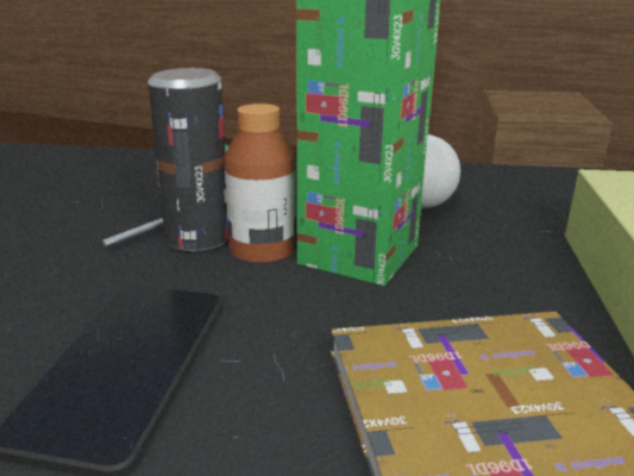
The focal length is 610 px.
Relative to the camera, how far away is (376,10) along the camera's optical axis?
0.357 m

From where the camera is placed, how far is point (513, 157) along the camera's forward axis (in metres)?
2.230

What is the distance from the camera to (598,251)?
42.8cm

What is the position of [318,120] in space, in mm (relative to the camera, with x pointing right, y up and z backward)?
(0, 77, -402)

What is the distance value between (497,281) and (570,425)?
0.527 ft

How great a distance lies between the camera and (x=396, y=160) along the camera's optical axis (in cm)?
39.5

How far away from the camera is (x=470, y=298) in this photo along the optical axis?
0.418 meters

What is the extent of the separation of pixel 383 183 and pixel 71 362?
0.219 m

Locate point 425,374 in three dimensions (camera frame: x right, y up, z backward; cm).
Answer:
(5.5, -7.0, -31.9)

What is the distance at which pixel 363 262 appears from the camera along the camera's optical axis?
0.430 meters

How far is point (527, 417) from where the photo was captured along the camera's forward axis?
0.293m

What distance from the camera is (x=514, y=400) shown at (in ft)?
0.994

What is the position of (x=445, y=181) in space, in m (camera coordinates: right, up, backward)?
(0.106, 0.047, -0.519)

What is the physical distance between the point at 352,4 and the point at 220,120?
0.430 ft

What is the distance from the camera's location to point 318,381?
336mm
